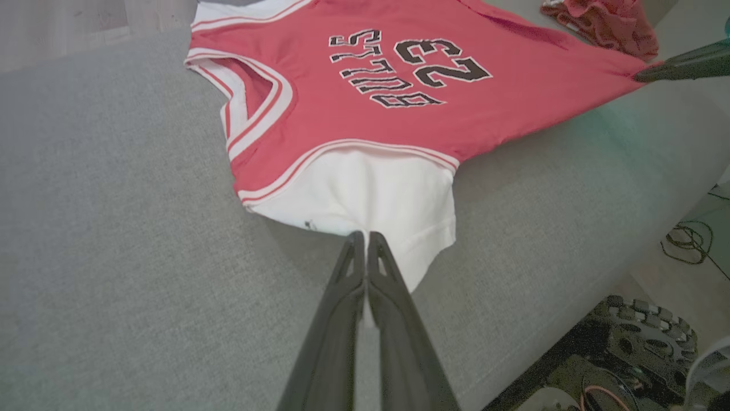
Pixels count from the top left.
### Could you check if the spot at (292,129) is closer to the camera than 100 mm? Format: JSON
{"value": false}

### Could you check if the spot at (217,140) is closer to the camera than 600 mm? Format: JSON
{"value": true}

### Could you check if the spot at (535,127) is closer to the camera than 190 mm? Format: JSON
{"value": false}

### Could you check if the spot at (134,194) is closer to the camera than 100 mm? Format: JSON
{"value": false}

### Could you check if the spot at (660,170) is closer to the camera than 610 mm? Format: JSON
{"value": true}

